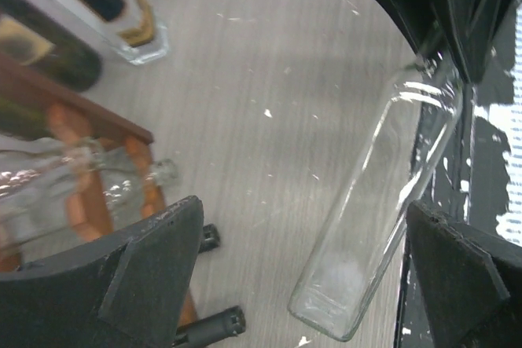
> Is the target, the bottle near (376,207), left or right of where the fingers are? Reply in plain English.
Horizontally, the bottle near (376,207) is offset from the gripper to the right.
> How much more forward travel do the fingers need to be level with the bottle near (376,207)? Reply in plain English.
Measured along the approach axis, the fingertips are short of the bottle near (376,207) by 0.038m.
